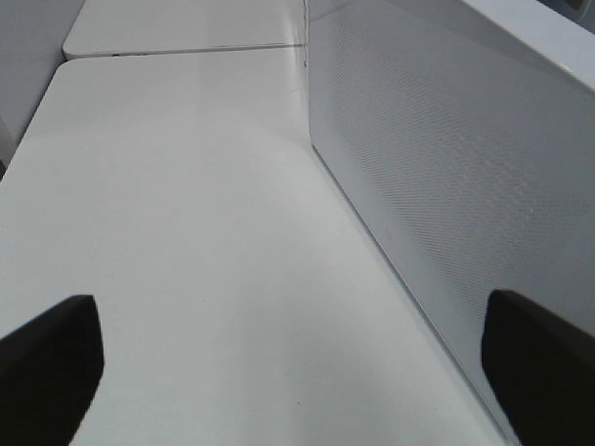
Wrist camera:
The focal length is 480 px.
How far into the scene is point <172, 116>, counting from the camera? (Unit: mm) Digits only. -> 583
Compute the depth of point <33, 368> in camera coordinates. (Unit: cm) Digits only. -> 9.2
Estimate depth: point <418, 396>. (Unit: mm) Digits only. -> 355
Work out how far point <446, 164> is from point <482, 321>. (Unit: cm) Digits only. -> 10.5
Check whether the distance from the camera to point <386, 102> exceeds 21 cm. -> Yes
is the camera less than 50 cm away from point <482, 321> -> Yes
